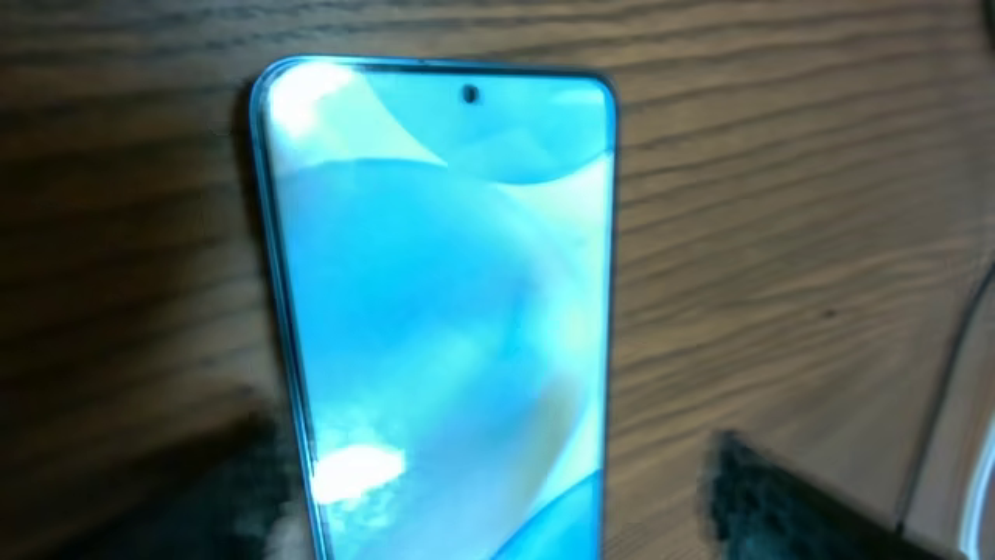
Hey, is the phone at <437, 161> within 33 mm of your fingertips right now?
no
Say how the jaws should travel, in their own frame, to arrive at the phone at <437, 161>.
10 mm to the left / 51 mm up / 22 mm forward
